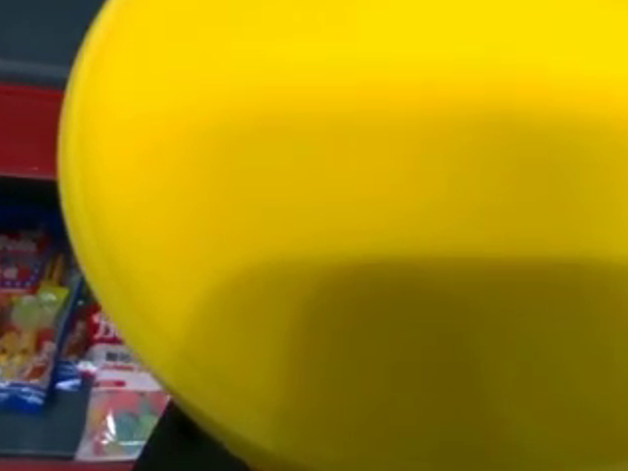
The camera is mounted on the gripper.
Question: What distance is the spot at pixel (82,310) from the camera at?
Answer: 67.8 cm

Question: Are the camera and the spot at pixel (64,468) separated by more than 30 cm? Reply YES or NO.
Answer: YES

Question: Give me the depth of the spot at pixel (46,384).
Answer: 62.2 cm

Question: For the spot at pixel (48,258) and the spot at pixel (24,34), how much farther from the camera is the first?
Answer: 37.9 cm

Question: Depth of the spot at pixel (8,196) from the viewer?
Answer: 75.8 cm

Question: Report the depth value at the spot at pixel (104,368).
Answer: 63.1 cm

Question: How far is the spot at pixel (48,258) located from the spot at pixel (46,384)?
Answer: 14.3 cm

